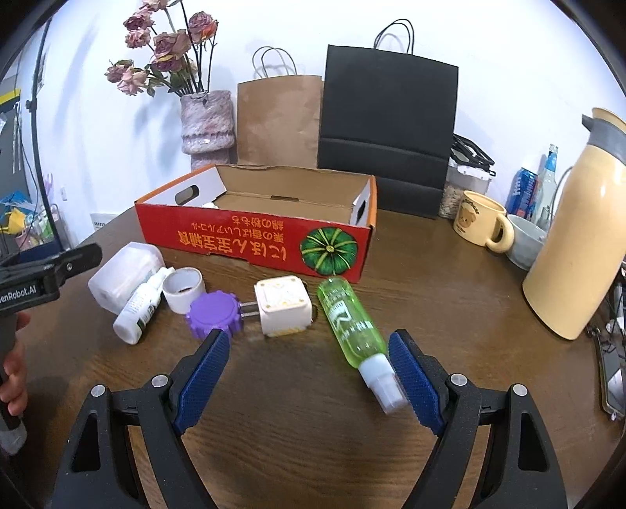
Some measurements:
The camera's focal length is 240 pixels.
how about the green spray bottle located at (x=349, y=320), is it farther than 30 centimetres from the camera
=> no
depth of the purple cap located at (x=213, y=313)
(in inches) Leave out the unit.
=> 7.6
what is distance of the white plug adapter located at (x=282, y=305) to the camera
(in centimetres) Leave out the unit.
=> 18.5
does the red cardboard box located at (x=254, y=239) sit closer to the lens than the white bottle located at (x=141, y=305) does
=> no
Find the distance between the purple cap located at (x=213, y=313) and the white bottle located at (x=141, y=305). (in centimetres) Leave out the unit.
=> 7.4
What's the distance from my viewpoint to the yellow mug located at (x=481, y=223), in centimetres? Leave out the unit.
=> 33.7
